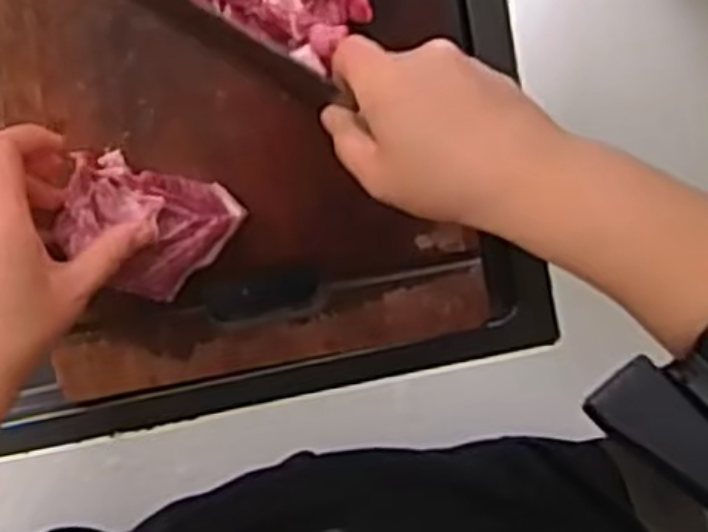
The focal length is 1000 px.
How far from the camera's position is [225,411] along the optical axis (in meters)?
0.610

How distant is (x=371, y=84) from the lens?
1.572 ft

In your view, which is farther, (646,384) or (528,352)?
(528,352)

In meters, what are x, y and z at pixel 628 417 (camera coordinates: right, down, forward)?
(0.107, 0.060, 0.426)

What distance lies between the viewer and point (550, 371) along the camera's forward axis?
625mm

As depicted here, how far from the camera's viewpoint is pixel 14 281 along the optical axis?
1.535 ft

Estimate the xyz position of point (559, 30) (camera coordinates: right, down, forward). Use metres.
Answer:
(0.113, -0.133, 0.588)

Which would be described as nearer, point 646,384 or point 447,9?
point 646,384

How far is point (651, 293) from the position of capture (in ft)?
1.407

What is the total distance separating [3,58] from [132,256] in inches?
5.38

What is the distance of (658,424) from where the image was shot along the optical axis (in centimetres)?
42.3

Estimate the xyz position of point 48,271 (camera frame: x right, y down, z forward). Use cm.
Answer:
(-15.4, 0.3, 48.8)

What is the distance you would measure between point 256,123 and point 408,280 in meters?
0.129

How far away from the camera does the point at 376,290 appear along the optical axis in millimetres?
602

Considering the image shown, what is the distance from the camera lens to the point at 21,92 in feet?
1.805

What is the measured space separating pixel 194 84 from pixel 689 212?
10.72 inches

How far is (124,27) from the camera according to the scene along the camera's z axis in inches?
21.59

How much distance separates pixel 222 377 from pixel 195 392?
19mm

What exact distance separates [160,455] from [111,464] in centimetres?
3.1

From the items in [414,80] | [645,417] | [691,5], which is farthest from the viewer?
[691,5]

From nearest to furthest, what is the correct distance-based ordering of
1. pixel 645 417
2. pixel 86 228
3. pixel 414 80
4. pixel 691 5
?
pixel 645 417 → pixel 414 80 → pixel 86 228 → pixel 691 5

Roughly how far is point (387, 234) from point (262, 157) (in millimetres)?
86

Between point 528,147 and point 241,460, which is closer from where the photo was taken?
point 528,147
